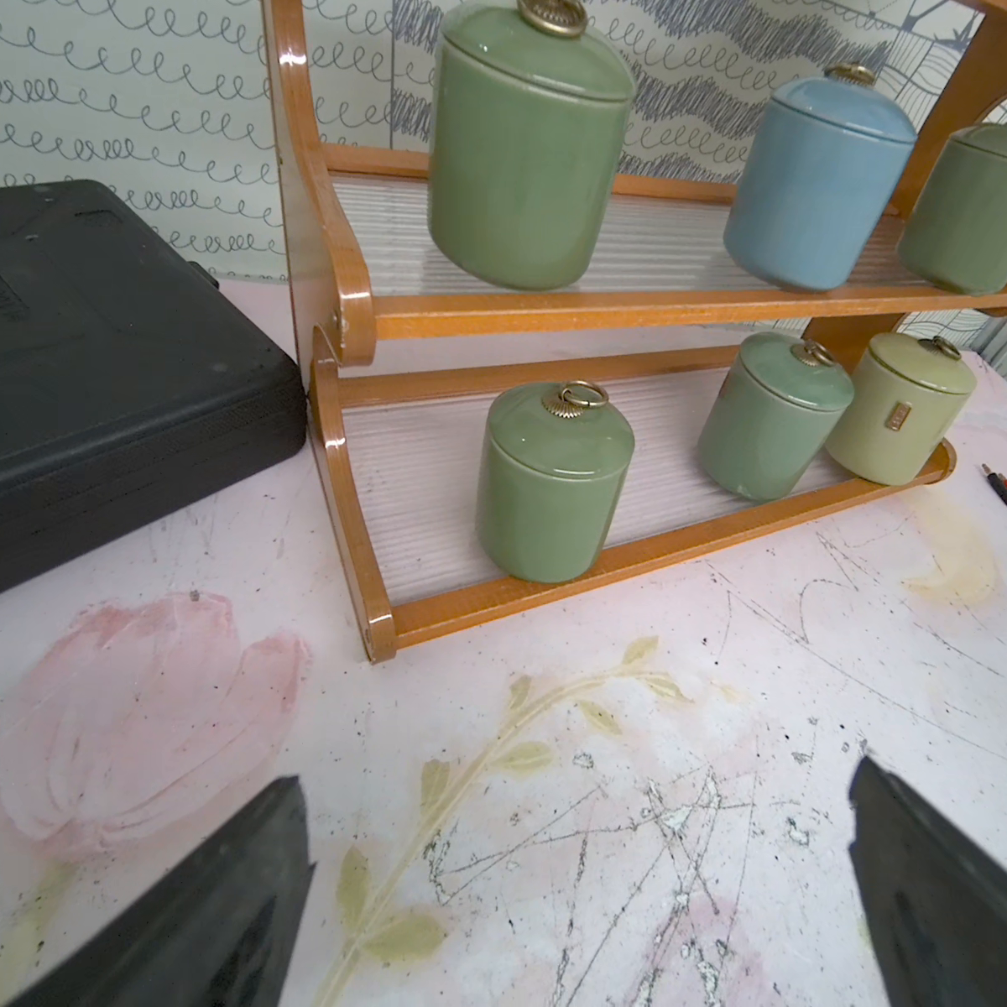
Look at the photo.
**Question:** The bottom-tier sage green canister seen at (558, 446): how wide?
**Answer:** About 7 centimeters, judging by the image.

**Question:** What's the physical length of the bottom-tier sage green canister seen at (558, 446)?
**Answer:** I'd guess 10 centimeters.

**Question:** Give the depth of the bottom-tier sage green canister seen at (558, 446) relative to the camera.
**Answer:** Its depth is about 26 centimeters.

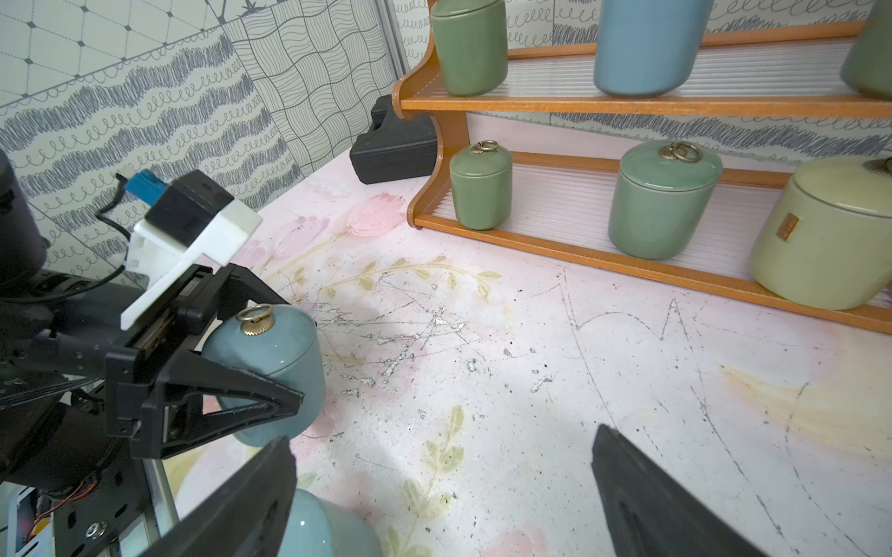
**Question:** The green canister seen at (481, 163): how wide?
**Answer:** About 7 centimeters, judging by the image.

**Question:** Give the depth of the green canister seen at (481, 163) relative to the camera.
**Answer:** Its depth is about 35 centimeters.

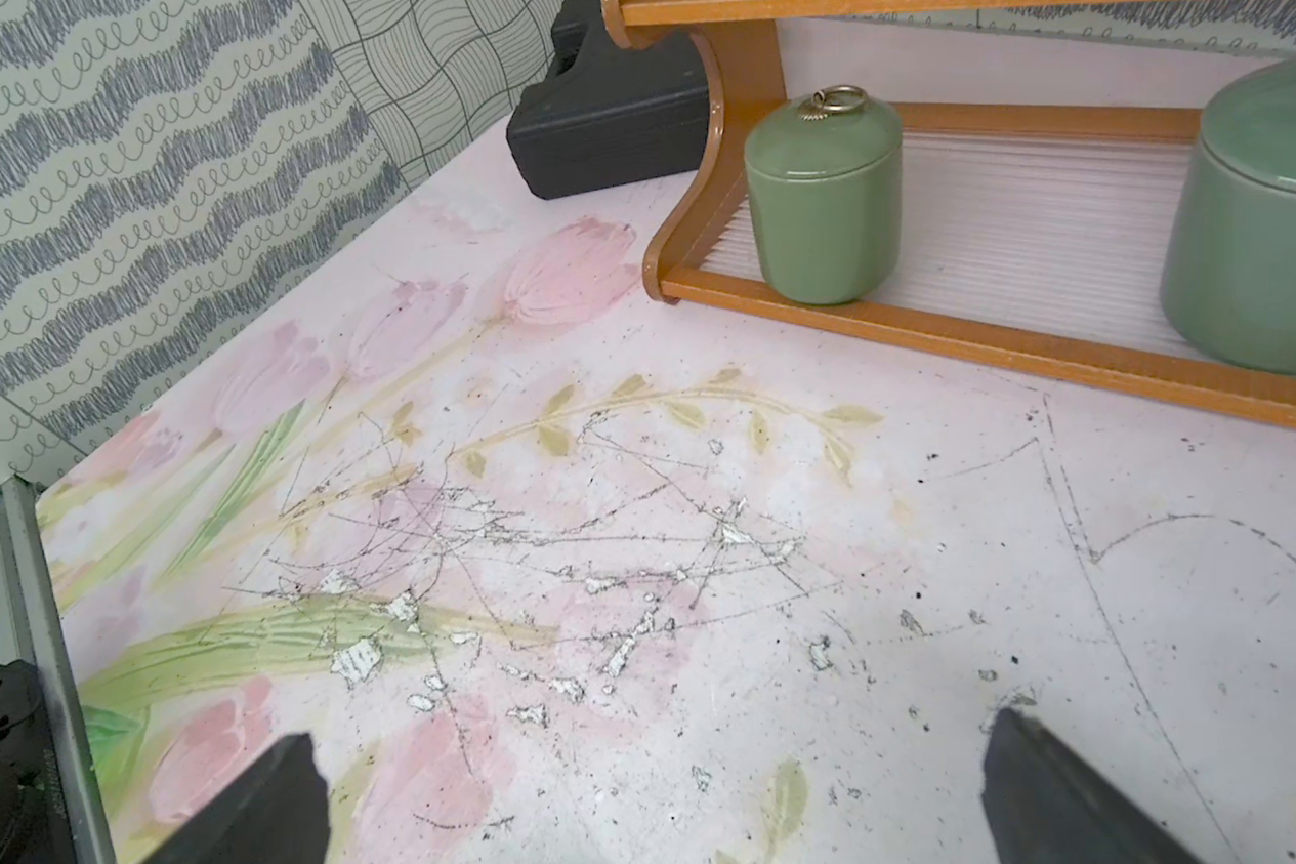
**Question:** The green jar seen at (820, 153): how wide?
**Answer:** About 7 centimeters, judging by the image.

**Question:** Give the depth of the green jar seen at (820, 153) relative to the camera.
**Answer:** Its depth is about 31 centimeters.

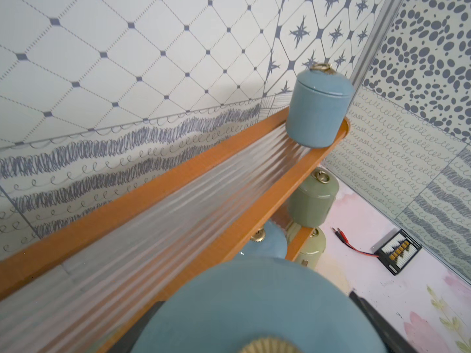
**Question:** Give the depth of the small black connector board seen at (401, 248) relative to the camera.
**Answer:** Its depth is about 60 centimeters.

